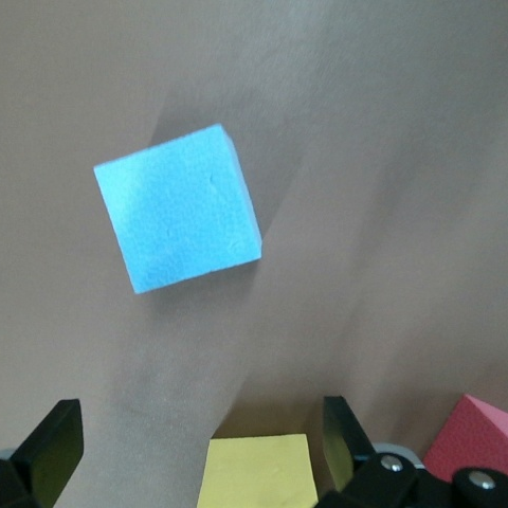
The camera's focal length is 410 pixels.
[request] In a left-right mirrored copy of the photo, which side of the red block @ (x=479, y=436) is the yellow block @ (x=250, y=471) on, left or right?
[reply] right
[request] In a horizontally flipped copy of this photo, is the red block @ (x=479, y=436) to the left or right of the blue block @ (x=177, y=200)?
[reply] left
